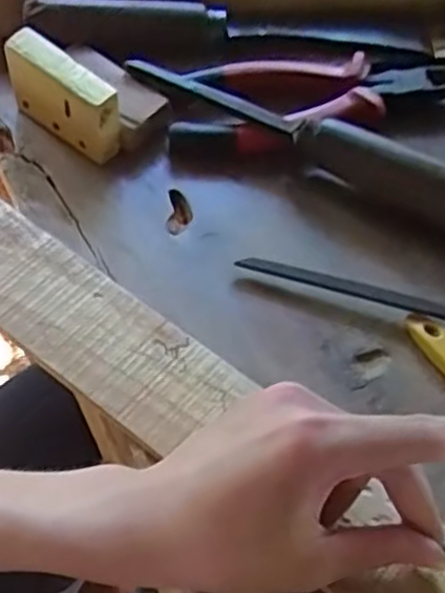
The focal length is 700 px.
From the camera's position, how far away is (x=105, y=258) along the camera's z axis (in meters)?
0.404

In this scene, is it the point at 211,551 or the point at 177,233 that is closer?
the point at 211,551

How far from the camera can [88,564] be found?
10.80 inches

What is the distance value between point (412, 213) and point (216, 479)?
0.761 ft

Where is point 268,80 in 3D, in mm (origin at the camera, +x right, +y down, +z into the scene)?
(26, -133, 487)

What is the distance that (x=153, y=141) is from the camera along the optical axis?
1.496 feet

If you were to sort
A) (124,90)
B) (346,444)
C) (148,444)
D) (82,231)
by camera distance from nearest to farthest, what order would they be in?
(346,444), (148,444), (82,231), (124,90)

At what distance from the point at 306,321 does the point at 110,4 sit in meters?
0.251

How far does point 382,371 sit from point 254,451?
0.461 ft

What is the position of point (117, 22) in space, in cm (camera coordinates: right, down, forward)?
(-7.1, -17.2, 48.5)

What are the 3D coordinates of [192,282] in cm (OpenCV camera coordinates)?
(-1.8, -0.6, 40.3)

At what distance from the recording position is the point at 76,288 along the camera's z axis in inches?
15.00

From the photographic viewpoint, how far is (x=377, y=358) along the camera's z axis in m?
0.385

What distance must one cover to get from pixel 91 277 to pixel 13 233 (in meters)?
0.056

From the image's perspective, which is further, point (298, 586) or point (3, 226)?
point (3, 226)

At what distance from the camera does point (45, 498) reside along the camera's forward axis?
11.36 inches

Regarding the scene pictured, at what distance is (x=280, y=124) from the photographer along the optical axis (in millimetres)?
451

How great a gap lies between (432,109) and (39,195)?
0.832 ft

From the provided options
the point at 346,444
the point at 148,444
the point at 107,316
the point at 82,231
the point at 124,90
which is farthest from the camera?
the point at 124,90

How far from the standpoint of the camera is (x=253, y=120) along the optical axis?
45.7 centimetres

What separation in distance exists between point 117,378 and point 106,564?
10.3 centimetres

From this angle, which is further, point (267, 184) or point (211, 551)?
point (267, 184)

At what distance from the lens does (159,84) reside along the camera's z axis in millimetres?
463
